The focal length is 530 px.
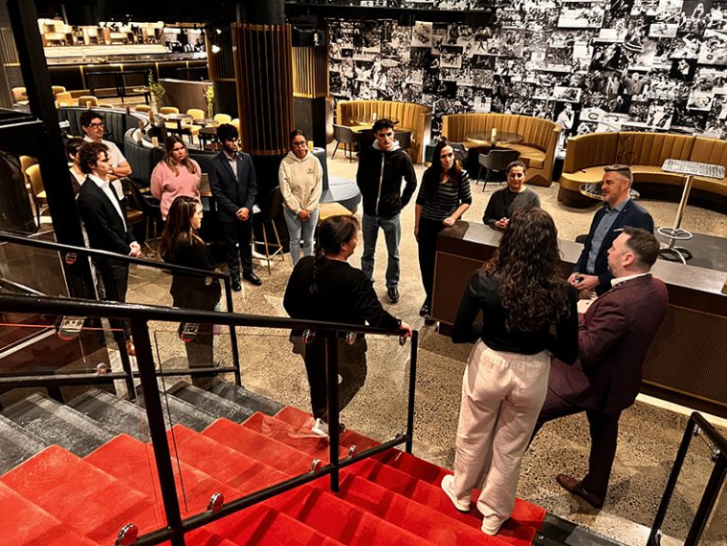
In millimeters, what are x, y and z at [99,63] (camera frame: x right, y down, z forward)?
(-8693, -6885, 17582)

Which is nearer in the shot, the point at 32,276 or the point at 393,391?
the point at 393,391

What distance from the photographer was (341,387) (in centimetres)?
287

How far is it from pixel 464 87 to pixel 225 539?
36.4 ft

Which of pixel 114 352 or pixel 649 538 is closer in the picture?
pixel 114 352

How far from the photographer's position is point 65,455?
233cm

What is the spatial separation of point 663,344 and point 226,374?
3318 millimetres

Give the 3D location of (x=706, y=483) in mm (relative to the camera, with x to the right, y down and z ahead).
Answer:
(1501, 921, 2326)

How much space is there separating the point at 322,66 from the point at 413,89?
2.48 meters

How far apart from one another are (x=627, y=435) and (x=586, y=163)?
277 inches

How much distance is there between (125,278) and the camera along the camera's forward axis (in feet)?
13.0

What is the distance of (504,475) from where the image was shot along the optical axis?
105 inches

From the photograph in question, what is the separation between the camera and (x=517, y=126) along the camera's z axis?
11028 mm

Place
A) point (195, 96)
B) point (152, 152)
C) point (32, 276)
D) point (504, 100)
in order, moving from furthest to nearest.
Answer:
point (195, 96), point (504, 100), point (152, 152), point (32, 276)

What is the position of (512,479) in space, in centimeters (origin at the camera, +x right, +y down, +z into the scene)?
(75, 104, 267)

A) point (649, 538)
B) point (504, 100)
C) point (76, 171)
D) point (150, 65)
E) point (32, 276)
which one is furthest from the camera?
point (150, 65)

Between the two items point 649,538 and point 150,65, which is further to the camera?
point 150,65

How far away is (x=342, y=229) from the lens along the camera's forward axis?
2.83 meters

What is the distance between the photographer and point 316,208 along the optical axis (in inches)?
238

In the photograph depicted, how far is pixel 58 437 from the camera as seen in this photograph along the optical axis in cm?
275

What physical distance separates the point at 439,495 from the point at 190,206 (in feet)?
8.26

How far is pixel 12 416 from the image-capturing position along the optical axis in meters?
2.83

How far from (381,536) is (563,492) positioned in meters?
1.58
